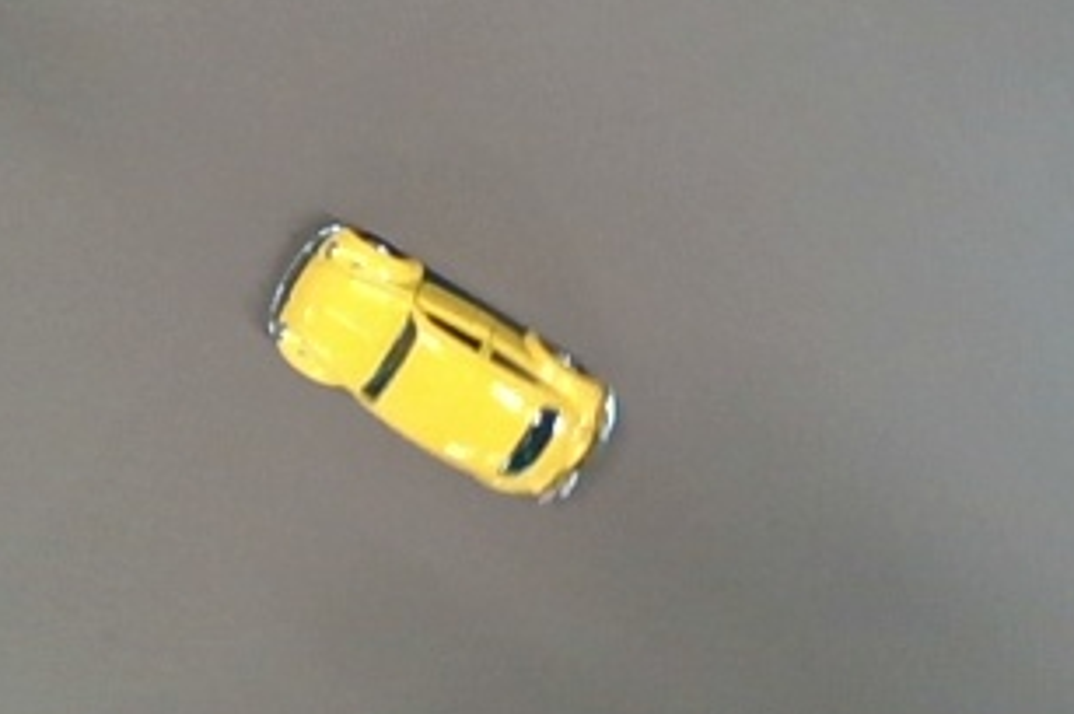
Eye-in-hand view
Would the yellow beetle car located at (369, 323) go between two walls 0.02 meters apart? No.
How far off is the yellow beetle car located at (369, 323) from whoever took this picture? I'd say 0.406 meters.
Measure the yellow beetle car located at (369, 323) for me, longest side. 0.111 meters or so.
